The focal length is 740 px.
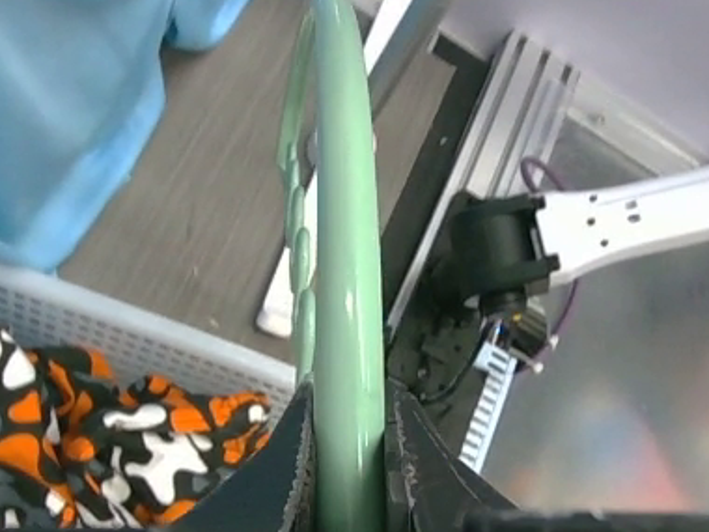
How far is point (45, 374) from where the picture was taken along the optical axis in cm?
45.3

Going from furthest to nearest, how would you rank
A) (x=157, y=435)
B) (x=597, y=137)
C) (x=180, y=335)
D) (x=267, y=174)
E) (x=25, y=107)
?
(x=597, y=137)
(x=267, y=174)
(x=180, y=335)
(x=157, y=435)
(x=25, y=107)

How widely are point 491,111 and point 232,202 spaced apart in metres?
0.293

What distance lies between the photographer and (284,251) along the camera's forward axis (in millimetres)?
612

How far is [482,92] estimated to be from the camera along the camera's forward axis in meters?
0.766

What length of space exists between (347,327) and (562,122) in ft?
2.333

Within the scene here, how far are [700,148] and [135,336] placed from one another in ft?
2.163

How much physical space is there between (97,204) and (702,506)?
24.24 inches

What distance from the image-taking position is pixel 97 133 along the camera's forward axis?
0.515 meters

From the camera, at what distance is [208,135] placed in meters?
0.640

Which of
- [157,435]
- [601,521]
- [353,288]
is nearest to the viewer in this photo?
[601,521]

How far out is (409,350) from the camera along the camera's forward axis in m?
0.623

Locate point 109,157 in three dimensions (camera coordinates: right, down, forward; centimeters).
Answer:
(-19.1, -8.4, 58.2)

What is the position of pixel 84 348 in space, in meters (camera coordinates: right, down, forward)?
(-0.179, 0.055, 0.489)

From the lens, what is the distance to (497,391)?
25.69 inches

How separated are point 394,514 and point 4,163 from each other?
1.219 ft

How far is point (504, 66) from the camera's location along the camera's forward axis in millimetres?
778

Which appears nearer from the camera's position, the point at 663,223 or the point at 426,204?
the point at 663,223

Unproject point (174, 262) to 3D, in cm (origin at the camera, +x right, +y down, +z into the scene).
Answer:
(-14.4, -0.3, 59.4)

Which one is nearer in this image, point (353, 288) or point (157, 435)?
point (353, 288)

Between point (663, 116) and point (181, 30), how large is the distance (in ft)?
1.739

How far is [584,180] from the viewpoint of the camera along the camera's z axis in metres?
0.765

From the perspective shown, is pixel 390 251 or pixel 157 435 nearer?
pixel 157 435
